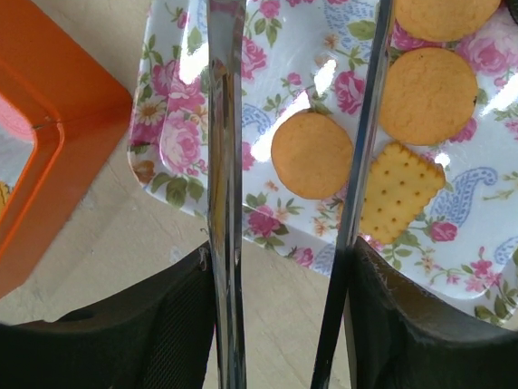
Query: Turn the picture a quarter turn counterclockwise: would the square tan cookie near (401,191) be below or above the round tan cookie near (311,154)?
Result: above
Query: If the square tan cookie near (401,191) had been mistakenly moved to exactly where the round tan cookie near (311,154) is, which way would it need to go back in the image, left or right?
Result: right
